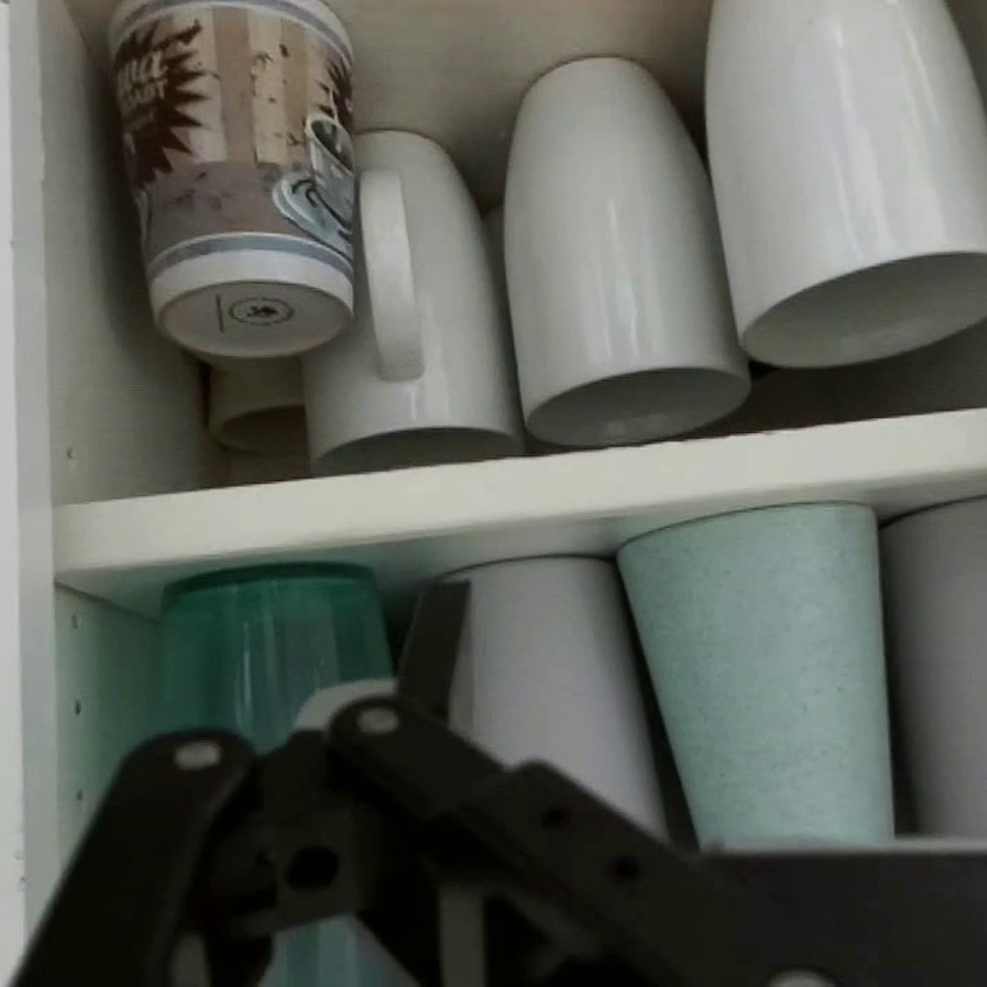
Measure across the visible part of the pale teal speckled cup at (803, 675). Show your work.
True size ≈ 7.2 cm
Edges: (652, 685), (885, 671)
Apparent size = √((885 − 652)² + (685 − 671)²) = 233 px
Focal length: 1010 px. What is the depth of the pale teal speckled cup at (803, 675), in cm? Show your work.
Distance = focal length × true size ÷ apparent size = 1010 × 7.2 ÷ 233 = 31.2 cm
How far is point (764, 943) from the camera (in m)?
0.074
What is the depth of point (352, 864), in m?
0.116
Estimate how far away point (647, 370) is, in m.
0.388
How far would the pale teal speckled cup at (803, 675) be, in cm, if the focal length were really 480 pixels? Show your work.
Distance = focal length × true size ÷ apparent size = 480 × 7.2 ÷ 233 = 14.8 cm
